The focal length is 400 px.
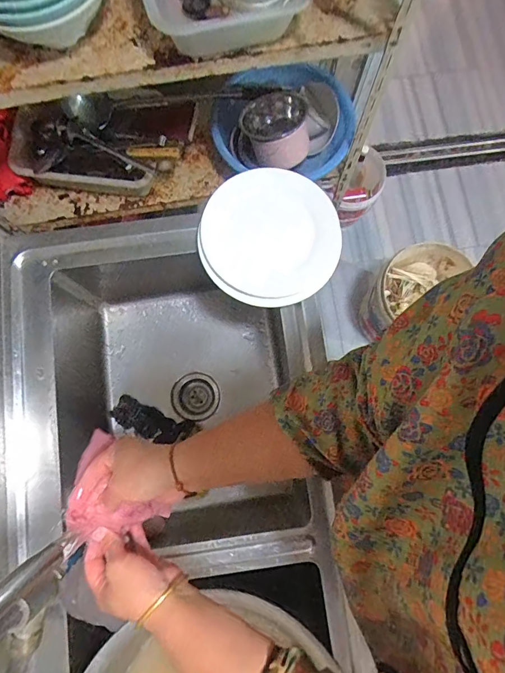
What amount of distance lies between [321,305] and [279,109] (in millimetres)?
706

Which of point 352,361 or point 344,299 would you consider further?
point 344,299

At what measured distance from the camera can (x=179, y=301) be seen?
0.950 m

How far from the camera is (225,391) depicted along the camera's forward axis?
0.941 meters

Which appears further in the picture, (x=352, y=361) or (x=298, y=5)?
(x=298, y=5)

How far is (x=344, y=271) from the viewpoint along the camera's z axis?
1.501 metres

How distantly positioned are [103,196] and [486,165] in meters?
1.464

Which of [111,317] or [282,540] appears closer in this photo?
[282,540]

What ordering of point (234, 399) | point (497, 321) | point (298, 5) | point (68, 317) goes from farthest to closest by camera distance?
point (234, 399)
point (68, 317)
point (298, 5)
point (497, 321)

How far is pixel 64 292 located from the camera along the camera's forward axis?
0.780 meters

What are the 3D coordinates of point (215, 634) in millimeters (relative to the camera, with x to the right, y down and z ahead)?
(-36, 287, 387)

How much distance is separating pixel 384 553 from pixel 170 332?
0.721 meters

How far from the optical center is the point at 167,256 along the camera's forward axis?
72.8 centimetres

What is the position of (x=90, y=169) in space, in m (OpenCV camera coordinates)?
(-0.389, -0.402, 0.965)

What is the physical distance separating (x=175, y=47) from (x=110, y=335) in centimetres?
58.9

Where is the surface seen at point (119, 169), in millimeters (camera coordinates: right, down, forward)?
(-293, -367, 884)

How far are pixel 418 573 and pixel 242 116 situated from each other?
0.882m

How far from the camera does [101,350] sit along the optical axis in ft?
3.033

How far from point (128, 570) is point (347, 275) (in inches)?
50.27

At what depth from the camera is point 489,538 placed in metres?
0.220

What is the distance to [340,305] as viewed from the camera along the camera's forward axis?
1470 mm

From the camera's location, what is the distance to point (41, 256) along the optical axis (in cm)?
72.4

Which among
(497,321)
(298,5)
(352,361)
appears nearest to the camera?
(497,321)
